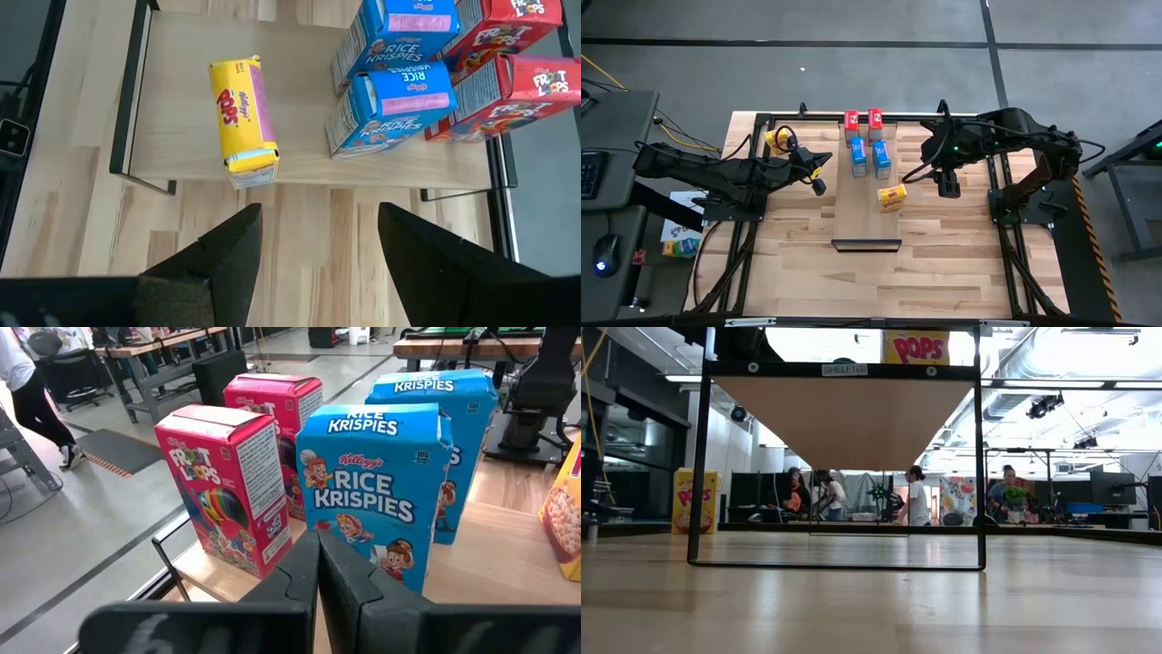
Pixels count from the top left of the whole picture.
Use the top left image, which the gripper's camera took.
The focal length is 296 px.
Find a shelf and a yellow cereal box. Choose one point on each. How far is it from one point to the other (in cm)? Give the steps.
Shelf: pixel (182, 91), depth ≈ 32.3 cm
Yellow cereal box: pixel (243, 118), depth ≈ 18.9 cm
Gap across the image ≈ 10.5 cm
Depth gap = 32.3 − 18.9 = 13.4 cm
Straight-line distance = √(gap across the image² + depth gap²) = √(10.5² + 13.4²) = 17.0 cm
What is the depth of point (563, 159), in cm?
148.3
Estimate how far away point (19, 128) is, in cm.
40.6
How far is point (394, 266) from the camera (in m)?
0.092
